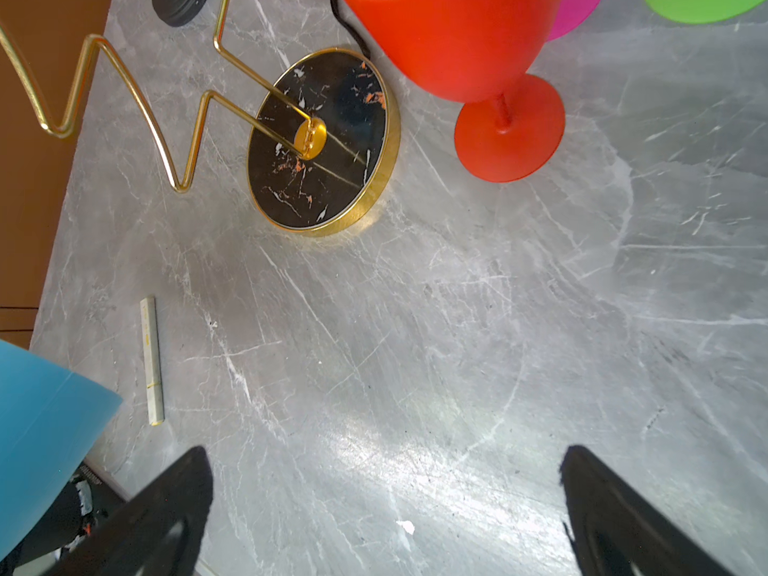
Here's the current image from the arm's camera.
**Forward gap along the gripper's pointing direction between gripper tips and the gold rack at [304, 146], in millimeters?**
256 mm

**Which direction and how far sideways to align the fingertips with the gold rack, in millimeters?**
left: 75 mm

**According to the camera on the gripper, do we move up or down to point at the gold rack?**
up

